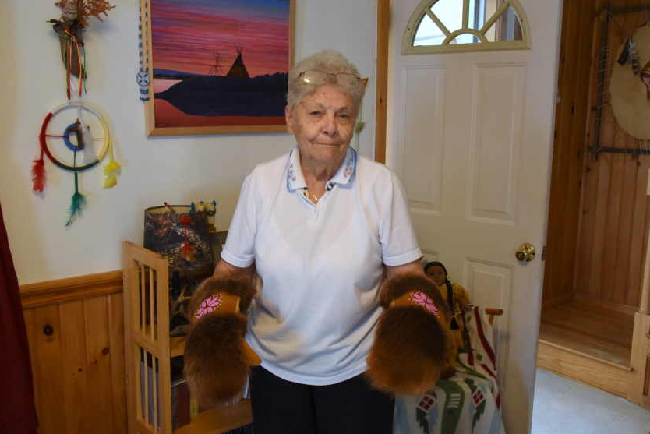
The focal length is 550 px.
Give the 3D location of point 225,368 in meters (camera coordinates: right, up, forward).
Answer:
(-0.22, -0.34, 1.25)

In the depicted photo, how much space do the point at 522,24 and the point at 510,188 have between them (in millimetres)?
629

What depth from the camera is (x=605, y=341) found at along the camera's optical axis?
337cm

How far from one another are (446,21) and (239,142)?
1.02 m

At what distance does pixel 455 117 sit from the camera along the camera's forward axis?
2.32 meters

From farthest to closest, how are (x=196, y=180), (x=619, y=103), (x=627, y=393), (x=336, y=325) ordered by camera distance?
(x=619, y=103) > (x=627, y=393) > (x=196, y=180) > (x=336, y=325)

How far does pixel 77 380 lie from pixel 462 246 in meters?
1.58

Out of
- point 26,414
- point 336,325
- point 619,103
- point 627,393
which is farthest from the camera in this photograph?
point 619,103

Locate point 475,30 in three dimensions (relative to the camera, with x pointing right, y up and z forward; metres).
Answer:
(0.61, 0.76, 2.23)

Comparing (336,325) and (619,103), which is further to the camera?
(619,103)

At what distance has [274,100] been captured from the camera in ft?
7.29

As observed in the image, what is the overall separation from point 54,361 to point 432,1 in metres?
2.02

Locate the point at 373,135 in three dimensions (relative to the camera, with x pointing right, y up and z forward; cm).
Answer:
(23, 38, 257)

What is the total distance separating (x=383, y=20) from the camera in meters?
2.50

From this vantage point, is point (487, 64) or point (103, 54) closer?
point (103, 54)

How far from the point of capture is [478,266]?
2.34m

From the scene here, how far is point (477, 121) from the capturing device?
225cm

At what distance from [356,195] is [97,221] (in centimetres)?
99

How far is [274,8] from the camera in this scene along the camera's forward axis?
216 centimetres

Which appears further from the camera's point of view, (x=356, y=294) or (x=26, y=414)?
(x=26, y=414)

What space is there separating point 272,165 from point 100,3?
0.83 m

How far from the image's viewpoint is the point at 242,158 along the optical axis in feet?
7.15

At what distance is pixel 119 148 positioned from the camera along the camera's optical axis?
1.88m
